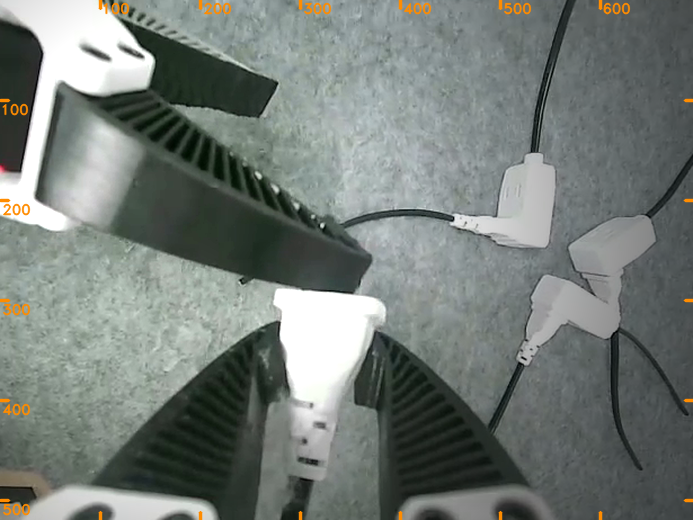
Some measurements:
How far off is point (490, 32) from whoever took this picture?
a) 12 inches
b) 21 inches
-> a)
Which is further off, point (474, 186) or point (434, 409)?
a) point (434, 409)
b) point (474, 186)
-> b)
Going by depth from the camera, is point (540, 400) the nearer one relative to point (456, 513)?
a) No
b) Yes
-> a)
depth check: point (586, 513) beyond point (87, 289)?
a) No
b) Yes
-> b)
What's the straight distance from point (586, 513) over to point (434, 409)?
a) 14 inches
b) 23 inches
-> a)
